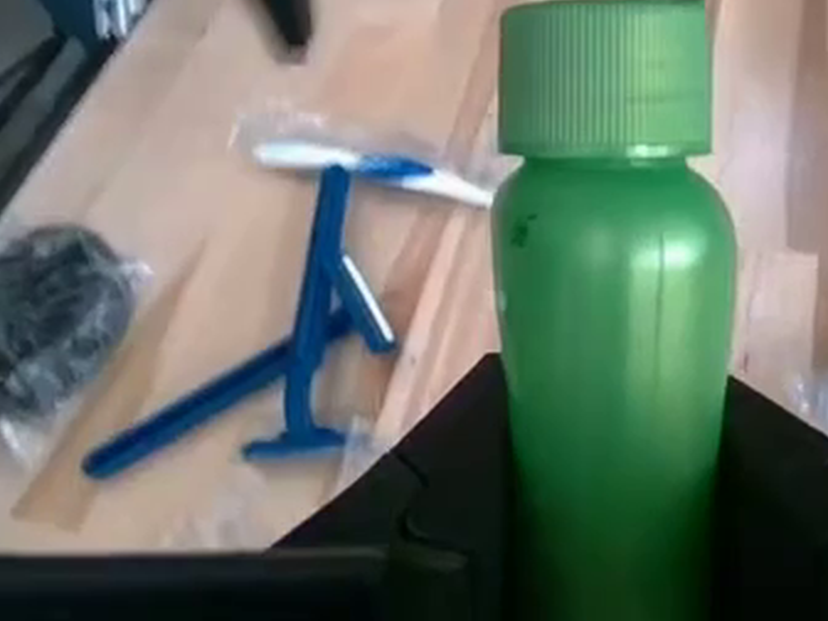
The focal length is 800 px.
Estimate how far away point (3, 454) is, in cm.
29.1
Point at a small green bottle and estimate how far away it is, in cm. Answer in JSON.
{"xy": [612, 267], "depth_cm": 7.4}
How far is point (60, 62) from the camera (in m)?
2.011
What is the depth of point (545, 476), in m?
0.079
